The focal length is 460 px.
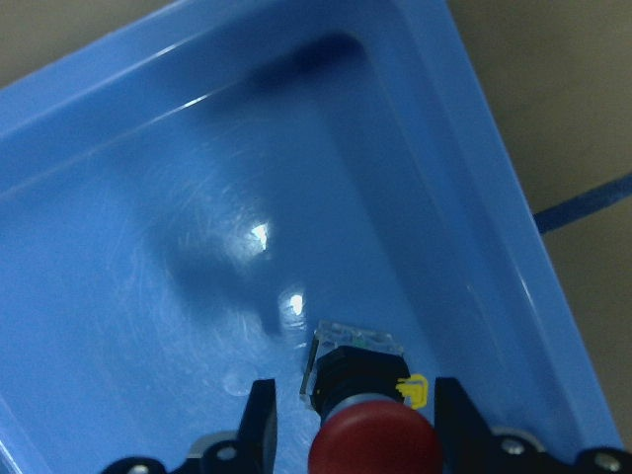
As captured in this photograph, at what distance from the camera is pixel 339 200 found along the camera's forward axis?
190 mm

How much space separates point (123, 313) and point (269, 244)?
68mm

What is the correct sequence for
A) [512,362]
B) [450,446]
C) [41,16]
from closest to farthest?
1. [450,446]
2. [41,16]
3. [512,362]

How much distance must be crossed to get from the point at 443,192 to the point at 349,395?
92 millimetres

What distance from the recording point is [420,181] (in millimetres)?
190

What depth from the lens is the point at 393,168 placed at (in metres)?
0.19

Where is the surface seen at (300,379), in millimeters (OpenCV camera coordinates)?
(-8, 62, 203)

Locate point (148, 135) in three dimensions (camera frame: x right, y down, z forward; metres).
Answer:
(-0.068, -0.041, 0.183)

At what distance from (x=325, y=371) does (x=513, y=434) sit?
0.07m

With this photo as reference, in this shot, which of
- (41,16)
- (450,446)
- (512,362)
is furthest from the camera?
(512,362)

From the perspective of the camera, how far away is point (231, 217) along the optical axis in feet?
0.62

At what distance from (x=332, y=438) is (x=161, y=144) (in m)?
0.13

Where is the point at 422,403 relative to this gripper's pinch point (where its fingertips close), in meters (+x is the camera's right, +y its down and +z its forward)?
(0.025, 0.002, 0.006)

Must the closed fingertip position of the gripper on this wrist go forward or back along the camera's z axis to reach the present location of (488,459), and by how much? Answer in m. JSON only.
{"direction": "back", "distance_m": 0.053}

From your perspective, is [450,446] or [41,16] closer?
[450,446]

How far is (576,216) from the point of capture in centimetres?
19.9

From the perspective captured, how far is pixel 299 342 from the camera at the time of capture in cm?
20.0

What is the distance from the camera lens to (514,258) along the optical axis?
0.555 ft

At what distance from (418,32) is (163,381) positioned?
0.565 ft

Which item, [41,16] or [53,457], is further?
[53,457]

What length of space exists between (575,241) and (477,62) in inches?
3.48

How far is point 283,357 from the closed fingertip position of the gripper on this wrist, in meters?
0.05

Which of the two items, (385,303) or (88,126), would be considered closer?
(88,126)

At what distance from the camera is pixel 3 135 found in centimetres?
15.8

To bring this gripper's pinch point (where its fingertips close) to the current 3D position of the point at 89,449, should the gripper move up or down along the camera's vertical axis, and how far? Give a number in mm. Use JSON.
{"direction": "down", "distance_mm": 36}

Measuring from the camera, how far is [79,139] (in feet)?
0.59

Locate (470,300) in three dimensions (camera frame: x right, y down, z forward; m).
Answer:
(0.066, 0.027, 0.198)
